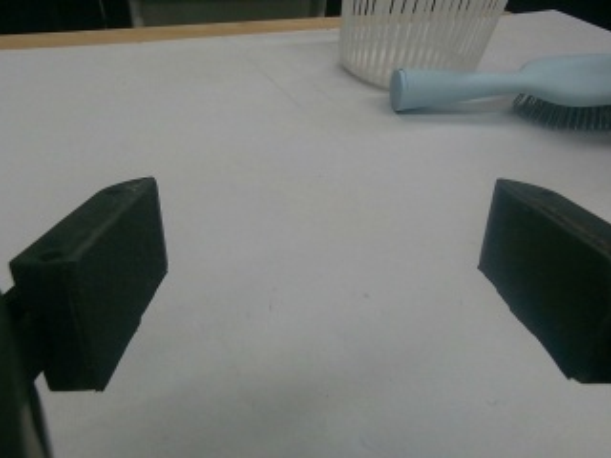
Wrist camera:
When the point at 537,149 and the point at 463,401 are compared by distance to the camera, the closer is the point at 463,401.
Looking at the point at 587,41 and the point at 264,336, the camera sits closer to the point at 264,336.
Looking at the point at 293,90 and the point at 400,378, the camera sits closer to the point at 400,378.
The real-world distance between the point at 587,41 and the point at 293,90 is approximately 43.8 centimeters.
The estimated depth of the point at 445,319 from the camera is 17.5 centimeters.
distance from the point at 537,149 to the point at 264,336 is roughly 25.1 centimeters
